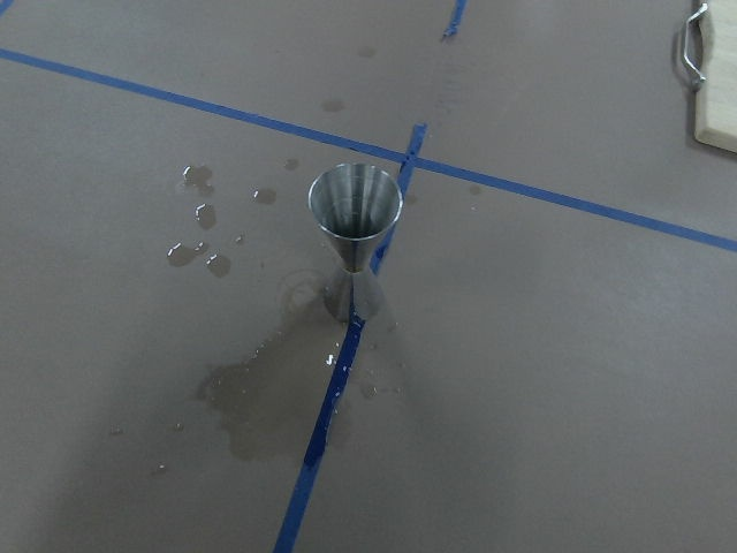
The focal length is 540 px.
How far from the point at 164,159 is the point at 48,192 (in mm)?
87

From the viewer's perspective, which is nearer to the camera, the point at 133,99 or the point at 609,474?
the point at 609,474

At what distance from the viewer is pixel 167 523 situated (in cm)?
30.5

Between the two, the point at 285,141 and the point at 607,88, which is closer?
the point at 285,141

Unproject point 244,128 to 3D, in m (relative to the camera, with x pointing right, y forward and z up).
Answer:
(-0.103, 0.442, 0.125)

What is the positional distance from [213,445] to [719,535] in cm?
30.9

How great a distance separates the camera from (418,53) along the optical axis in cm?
49.3

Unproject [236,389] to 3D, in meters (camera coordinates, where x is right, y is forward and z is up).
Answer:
(-0.085, 0.342, -0.071)

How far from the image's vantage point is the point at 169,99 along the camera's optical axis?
1.482ft

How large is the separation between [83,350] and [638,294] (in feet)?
1.269

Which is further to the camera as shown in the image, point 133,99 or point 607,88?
point 607,88

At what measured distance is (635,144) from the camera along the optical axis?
457mm

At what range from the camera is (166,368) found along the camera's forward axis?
0.346 meters

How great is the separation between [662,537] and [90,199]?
44.8 centimetres

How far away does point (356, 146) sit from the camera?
1.442 ft

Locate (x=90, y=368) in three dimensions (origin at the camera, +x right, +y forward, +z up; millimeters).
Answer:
(-179, 344, -57)

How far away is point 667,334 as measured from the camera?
0.377 metres

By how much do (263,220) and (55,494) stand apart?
218 millimetres

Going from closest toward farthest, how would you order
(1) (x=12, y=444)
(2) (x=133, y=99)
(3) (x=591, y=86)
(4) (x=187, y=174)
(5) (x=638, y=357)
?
(1) (x=12, y=444) → (5) (x=638, y=357) → (4) (x=187, y=174) → (2) (x=133, y=99) → (3) (x=591, y=86)

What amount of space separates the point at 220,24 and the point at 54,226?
0.795 ft

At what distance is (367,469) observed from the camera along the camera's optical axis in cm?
32.5

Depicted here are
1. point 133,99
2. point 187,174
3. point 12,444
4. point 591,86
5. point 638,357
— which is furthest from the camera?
point 591,86

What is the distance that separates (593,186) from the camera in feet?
1.423
